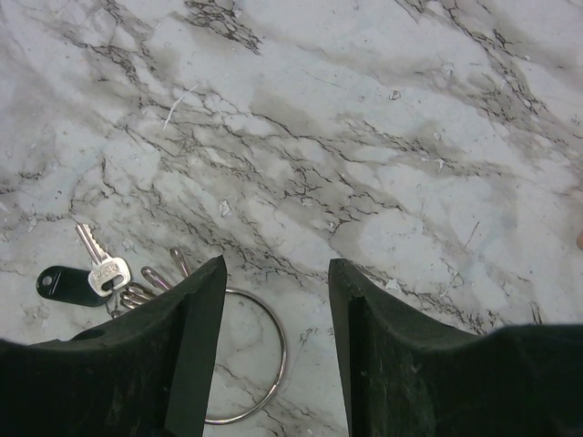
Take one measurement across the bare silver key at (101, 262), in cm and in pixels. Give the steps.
True size ≈ 5.2 cm
Edges: (78, 224), (117, 288)
Size in pixels = √((117 - 78)² + (288 - 224)²) = 75 px
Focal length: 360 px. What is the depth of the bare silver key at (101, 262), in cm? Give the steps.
Distance from the camera = focal length · true size / size in pixels = 360 · 5.2 / 75 = 25.0 cm
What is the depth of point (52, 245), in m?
0.238
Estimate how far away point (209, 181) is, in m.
0.245
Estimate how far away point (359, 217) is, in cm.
24.2
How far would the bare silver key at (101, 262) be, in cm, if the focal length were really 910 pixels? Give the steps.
Distance from the camera = focal length · true size / size in pixels = 910 · 5.2 / 75 = 63.1 cm
